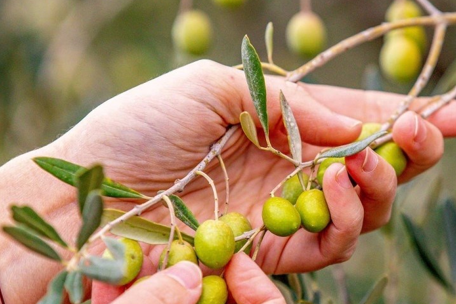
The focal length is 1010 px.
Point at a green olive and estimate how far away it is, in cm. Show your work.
Location: (214, 243)
Opposite edges: (212, 219), (216, 268)
Apparent size = sqrt((216 - 212)^2 + (268 - 219)^2) = 49 px
True size ≈ 1.7 cm
Distance from the camera = focal length * true size / apparent size = 1010 * 1.7 / 49 = 35.0 cm
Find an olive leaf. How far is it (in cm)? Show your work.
Location: (72, 169)
Opposite edges: (32, 159), (145, 196)
Apparent size = sqrt((145 - 32)^2 + (196 - 159)^2) = 119 px
True size ≈ 4.0 cm
Distance from the camera = focal length * true size / apparent size = 1010 * 4.0 / 119 = 33.9 cm
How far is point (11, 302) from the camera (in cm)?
43.7
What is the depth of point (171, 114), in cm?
41.7
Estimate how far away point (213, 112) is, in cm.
41.8
